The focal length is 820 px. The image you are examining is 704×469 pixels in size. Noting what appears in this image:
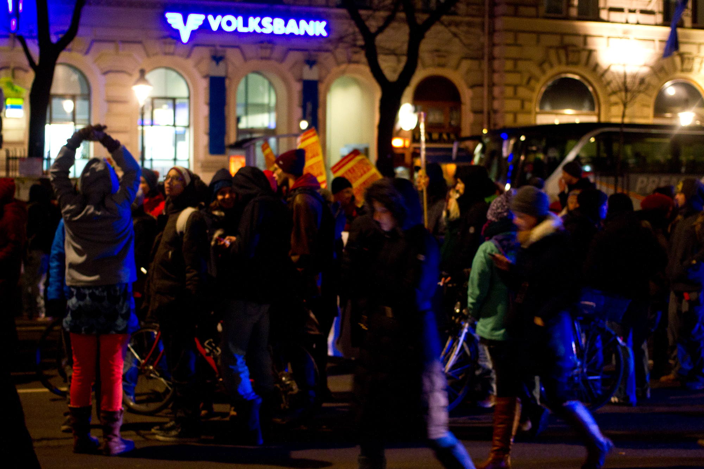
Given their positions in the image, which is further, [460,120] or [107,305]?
[460,120]

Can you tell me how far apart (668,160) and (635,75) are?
788 cm

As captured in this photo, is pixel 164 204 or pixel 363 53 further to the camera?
pixel 363 53

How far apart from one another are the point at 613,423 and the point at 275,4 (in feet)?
72.4

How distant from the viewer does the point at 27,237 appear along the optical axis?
11.7m

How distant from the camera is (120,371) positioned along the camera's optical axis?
5730 millimetres

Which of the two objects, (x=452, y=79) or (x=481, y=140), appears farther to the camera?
(x=452, y=79)

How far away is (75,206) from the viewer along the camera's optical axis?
5531 mm

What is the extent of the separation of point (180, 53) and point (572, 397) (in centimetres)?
2263

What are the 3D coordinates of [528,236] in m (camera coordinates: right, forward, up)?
(1.10, 5.11, -0.01)

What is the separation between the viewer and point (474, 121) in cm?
2817

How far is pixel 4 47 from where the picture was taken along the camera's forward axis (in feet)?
78.5

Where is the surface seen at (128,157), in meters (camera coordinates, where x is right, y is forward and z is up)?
(-1.56, 5.76, 0.54)

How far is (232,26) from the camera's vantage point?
26.0 m

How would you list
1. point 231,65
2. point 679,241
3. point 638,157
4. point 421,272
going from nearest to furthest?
point 421,272, point 679,241, point 638,157, point 231,65

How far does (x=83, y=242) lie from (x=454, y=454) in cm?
292

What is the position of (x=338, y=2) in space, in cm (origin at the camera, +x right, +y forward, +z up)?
(-43, 2686, 756)

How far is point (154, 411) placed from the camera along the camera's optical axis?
6.78 m

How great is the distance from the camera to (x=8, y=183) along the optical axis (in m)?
6.82

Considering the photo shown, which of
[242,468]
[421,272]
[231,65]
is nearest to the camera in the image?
[421,272]

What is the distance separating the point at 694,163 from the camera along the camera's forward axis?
22.3 meters

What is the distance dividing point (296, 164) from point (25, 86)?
65.9 ft

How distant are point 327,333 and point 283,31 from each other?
67.5 feet
